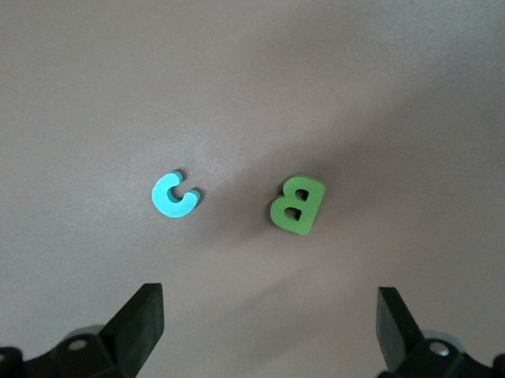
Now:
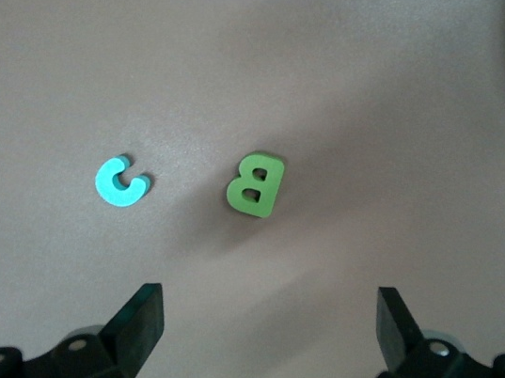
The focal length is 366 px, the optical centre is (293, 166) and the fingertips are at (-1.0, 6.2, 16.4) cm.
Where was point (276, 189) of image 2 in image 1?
[316, 210]
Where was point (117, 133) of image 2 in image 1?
[173, 150]
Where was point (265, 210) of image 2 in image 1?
[304, 228]
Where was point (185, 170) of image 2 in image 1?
[233, 186]
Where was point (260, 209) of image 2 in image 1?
[300, 227]
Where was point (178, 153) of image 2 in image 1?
[227, 171]
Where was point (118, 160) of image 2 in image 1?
[173, 175]
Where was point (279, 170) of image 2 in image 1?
[320, 192]
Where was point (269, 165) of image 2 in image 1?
[311, 186]
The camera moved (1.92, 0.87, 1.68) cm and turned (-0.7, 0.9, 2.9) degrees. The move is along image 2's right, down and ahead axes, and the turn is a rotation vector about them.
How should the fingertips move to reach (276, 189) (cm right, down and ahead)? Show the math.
Match in image 1: (316, 210)
Lens distortion: small
Without the rotation = (316, 210) rotated by (0.7, -0.9, -2.9) degrees = (312, 204)
Shift in x = 312 − 276 = 36 px
Pixels from centre = 312 − 293 = 19 px
Depth = (focal length × move right − pixels from centre × move ahead) / shift = (366 × 1.92 − 19 × 1.68) / 36 = (702.72 − 31.92) / 36 = 670.8 / 36 = 18.6 cm
Right of the camera = (x − centre x) × depth / focal length = (276 − 293) × 18.6 / 366 = -0.9 cm
Down from the camera = (y − centre y) × depth / focal length = (189 − 166) × 18.6 / 366 = 1.2 cm
From the fingertips = (right, down, depth) − fingertips = (-0.9, 1.2, 18.6) − (-1.0, 6.2, 16.4) = (0.1, -5.0, 2.2) cm
Would closing now pinch that exact spot? no
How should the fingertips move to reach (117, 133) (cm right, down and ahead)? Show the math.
Match in image 1: (173, 150)
Lens distortion: small
Without the rotation = (173, 150) rotated by (0.7, -0.9, -2.9) degrees = (166, 152)
Shift in x = 166 − 117 = 49 px
Pixels from centre = 166 − 293 = -127 px
Depth = (focal length × move right − pixels from centre × move ahead) / shift = (366 × 1.92 − (-127) × 1.68) / 49 = (702.72 − (-213.36)) / 49 = 916.08 / 49 = 18.7 cm
Right of the camera = (x − centre x) × depth / focal length = (117 − 293) × 18.7 / 366 = -9.0 cm
Down from the camera = (y − centre y) × depth / focal length = (133 − 166) × 18.7 / 366 = -1.7 cm
From the fingertips = (right, down, depth) − fingertips = (-9.0, -1.7, 18.7) − (-1.0, 6.2, 16.4) = (-8.0, -7.9, 2.3) cm
Would closing now pinch that exact spot? no
